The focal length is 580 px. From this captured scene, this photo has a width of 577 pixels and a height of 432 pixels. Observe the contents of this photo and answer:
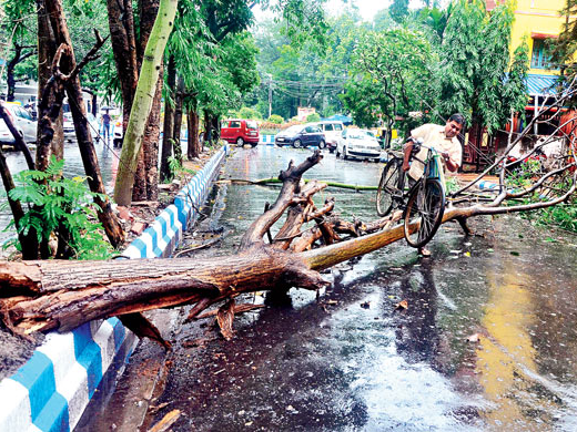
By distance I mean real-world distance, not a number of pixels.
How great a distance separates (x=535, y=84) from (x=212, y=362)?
2708 cm

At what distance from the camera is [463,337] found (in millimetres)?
4866

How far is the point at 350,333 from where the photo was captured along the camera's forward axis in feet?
16.1

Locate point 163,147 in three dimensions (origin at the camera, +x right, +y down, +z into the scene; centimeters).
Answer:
(-298, -163, 1378)

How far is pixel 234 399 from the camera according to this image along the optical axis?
372cm

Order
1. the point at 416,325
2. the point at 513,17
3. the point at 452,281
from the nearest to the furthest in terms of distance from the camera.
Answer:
1. the point at 416,325
2. the point at 452,281
3. the point at 513,17

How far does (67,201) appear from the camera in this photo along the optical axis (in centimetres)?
440

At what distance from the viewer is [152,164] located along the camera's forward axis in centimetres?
975

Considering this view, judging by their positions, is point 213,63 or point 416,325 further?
point 213,63

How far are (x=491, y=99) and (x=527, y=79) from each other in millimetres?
4896

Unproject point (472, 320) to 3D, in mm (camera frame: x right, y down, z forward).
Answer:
(1691, 966, 5285)

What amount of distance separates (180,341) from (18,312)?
1.56 m

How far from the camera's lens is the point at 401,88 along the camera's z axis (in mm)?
30542

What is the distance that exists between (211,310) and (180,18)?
7808 mm

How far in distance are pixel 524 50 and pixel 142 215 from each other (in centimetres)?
1965

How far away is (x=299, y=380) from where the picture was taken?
4.00 meters

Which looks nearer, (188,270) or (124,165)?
(188,270)

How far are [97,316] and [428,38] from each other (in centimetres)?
3235

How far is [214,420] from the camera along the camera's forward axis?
3453 mm

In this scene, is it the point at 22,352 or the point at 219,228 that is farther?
the point at 219,228

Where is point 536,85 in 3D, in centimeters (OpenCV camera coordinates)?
(1170, -615, 2705)

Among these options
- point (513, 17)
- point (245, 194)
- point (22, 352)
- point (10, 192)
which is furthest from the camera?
point (513, 17)

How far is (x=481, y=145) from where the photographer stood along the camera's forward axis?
27427 millimetres
